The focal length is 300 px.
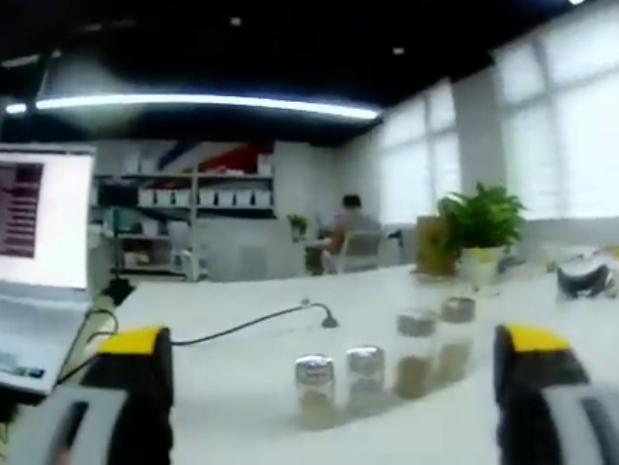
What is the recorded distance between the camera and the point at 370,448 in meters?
0.253

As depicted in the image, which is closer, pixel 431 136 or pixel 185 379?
pixel 185 379

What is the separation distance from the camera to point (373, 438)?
27.0 cm

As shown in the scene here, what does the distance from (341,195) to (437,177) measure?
8.953 feet

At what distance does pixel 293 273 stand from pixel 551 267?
1.264 metres

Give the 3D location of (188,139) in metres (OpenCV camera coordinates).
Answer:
(-2.296, -1.679, 5.001)

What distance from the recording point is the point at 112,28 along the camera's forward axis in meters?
1.788

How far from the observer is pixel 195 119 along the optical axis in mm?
4819

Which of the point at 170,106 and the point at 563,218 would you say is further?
the point at 170,106

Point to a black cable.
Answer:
(257, 320)

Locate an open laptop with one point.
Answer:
[14, 235]

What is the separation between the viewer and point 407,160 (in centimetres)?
393.7

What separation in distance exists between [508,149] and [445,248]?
210.4 centimetres

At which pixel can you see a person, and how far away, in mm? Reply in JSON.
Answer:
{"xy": [352, 225], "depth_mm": 2843}

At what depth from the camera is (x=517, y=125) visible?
2.160 m

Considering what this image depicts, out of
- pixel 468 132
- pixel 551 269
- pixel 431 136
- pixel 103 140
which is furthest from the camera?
pixel 103 140

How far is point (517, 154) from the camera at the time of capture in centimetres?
221.4

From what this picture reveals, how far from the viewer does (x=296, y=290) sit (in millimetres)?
1060

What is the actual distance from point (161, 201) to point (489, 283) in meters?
5.163

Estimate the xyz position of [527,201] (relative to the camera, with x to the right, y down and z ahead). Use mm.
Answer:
(1997, -234, 2159)
